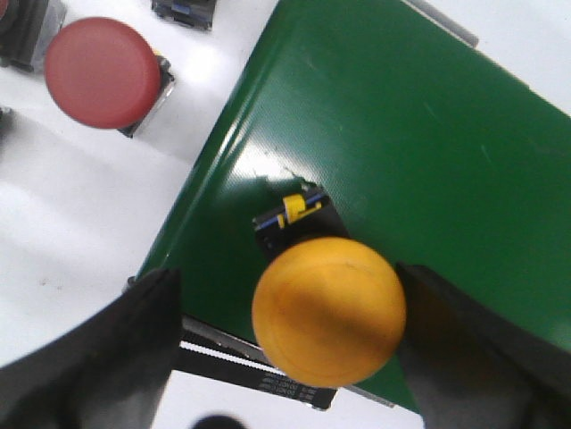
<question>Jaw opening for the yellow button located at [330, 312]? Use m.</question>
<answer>0.038</answer>
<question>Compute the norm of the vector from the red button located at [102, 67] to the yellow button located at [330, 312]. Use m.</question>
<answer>0.117</answer>
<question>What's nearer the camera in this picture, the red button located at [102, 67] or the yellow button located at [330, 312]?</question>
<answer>yellow button</answer>
